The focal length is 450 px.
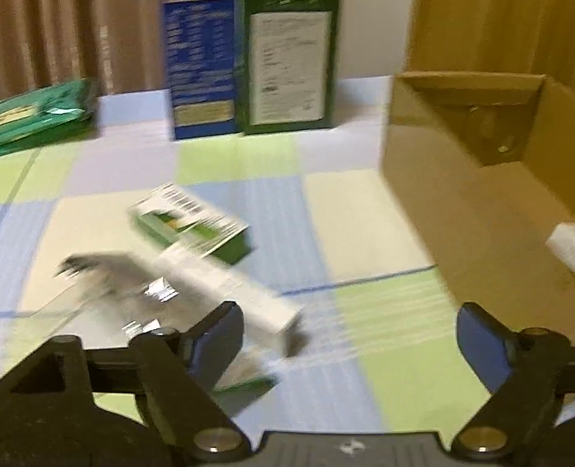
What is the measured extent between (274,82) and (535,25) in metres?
0.595

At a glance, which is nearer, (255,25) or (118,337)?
(118,337)

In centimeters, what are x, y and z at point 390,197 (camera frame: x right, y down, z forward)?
(11.4, -4.0, 49.6)

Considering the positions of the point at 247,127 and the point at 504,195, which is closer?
the point at 504,195

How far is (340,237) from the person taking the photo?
445 mm

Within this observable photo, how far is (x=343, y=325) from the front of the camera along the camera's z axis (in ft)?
1.191

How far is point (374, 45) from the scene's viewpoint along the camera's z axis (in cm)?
89.3

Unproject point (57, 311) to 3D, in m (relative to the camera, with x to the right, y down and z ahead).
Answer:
(-0.207, 0.071, 0.364)

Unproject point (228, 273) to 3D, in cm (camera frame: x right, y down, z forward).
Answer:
(-4.6, 3.1, 35.4)

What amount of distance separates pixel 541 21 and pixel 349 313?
77.0 centimetres

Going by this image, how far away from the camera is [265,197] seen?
0.494m

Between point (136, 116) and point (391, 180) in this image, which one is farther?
point (136, 116)

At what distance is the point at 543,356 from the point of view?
0.266ft

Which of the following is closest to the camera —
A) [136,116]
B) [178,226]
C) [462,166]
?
[462,166]

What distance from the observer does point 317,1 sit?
1.611 feet

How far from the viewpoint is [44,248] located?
423 millimetres

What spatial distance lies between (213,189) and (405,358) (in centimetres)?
28.4

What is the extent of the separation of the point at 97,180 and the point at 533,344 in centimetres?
52.1

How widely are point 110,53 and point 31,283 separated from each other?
1.199m

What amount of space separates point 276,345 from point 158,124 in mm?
412

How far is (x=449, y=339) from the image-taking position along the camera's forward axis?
347mm

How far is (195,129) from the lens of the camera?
0.580 meters

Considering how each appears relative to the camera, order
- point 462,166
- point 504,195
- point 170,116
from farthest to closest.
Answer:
point 170,116
point 462,166
point 504,195
